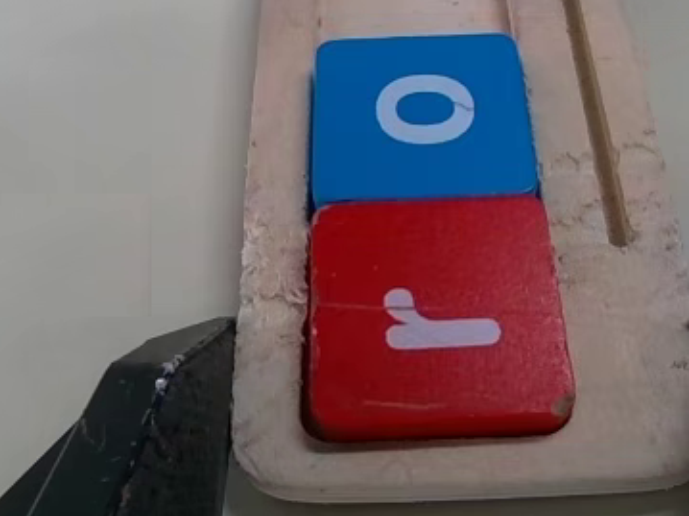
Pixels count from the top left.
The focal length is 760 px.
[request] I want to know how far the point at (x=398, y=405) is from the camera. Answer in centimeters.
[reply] Approximately 9 cm.
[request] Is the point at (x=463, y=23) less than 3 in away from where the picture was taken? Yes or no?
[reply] No.
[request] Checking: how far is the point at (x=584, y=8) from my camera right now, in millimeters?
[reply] Approximately 122 mm.
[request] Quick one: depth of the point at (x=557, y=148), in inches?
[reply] Approximately 4 in.
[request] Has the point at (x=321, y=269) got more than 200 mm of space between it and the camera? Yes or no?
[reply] No.
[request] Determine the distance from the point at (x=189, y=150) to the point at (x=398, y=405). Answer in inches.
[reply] Approximately 2 in.
